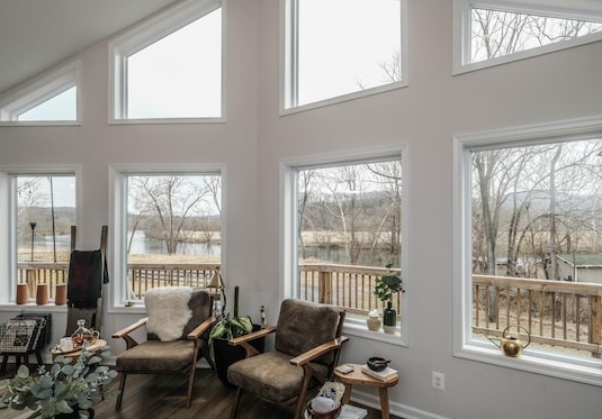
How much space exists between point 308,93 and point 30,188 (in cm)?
337

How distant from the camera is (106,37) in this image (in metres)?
3.84

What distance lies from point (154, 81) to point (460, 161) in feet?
11.0

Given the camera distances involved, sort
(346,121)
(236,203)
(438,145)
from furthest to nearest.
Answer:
(236,203) > (346,121) > (438,145)

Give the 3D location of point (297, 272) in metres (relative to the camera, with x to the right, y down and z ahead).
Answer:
(-0.03, 0.65, 3.43)

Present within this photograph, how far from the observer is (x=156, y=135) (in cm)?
370

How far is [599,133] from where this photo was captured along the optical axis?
6.68 feet

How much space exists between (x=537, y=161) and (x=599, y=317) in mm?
1103

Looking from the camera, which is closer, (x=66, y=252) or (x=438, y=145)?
(x=438, y=145)

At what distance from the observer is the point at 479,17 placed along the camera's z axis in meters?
2.53

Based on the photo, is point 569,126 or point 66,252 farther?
point 66,252

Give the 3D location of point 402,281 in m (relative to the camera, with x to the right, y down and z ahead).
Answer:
(0.84, 0.59, 2.68)

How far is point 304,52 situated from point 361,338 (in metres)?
2.85

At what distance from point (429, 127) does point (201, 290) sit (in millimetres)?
2612

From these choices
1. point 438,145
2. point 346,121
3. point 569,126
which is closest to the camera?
point 569,126

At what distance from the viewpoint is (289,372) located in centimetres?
241

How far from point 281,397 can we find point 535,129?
2.44 meters

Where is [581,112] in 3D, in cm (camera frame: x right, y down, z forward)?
(172, -59, 199)

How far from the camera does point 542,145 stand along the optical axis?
88.6 inches

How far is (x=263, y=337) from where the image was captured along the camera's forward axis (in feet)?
10.4

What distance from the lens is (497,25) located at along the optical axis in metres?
2.47

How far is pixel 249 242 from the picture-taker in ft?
11.5

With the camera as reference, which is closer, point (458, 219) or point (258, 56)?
point (458, 219)
